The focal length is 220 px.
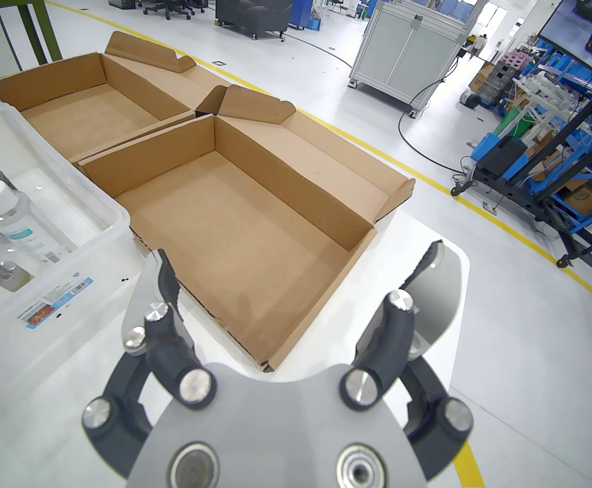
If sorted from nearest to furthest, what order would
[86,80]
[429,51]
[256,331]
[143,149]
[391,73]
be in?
[256,331]
[143,149]
[86,80]
[429,51]
[391,73]

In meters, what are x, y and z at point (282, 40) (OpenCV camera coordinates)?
(-0.058, -3.077, 3.292)

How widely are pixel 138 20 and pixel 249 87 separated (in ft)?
7.47

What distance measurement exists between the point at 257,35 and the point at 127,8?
6.493 ft

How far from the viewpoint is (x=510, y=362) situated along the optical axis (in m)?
0.94

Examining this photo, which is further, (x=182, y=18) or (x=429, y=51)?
(x=182, y=18)

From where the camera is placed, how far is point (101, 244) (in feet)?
0.62

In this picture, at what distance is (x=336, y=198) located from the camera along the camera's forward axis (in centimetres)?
31.9

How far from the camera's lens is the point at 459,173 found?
72.63 inches

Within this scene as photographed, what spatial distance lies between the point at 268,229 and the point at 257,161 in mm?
123

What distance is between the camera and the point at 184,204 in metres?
0.34

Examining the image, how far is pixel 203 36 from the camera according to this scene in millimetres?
2640

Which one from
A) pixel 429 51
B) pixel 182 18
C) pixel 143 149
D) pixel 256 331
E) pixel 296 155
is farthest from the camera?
pixel 182 18

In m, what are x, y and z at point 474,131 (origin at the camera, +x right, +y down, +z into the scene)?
(2.399, -1.342, 2.616)

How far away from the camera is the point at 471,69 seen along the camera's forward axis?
4169mm

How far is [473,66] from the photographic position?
164.39 inches

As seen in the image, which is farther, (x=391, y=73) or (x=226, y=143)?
(x=391, y=73)

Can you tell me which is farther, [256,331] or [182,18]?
[182,18]

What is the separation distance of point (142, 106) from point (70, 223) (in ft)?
0.99

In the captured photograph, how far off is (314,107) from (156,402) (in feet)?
7.56

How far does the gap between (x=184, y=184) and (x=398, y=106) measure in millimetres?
2985

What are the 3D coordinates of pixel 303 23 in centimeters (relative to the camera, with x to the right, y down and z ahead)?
(32.8, -405.4, 393.4)

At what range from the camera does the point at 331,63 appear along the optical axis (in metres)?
3.04
